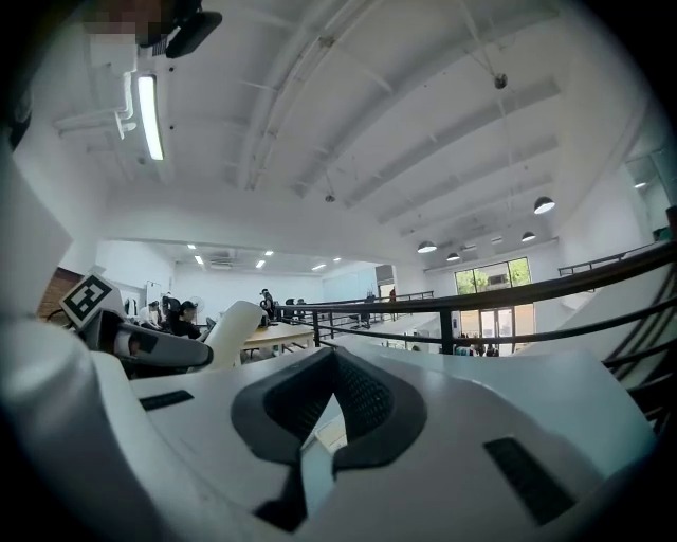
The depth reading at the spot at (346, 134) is 2.34 m.
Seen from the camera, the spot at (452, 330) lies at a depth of 0.70 m.
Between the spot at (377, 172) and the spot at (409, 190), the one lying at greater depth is the spot at (409, 190).
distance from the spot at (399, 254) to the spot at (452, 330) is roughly 5.67 m
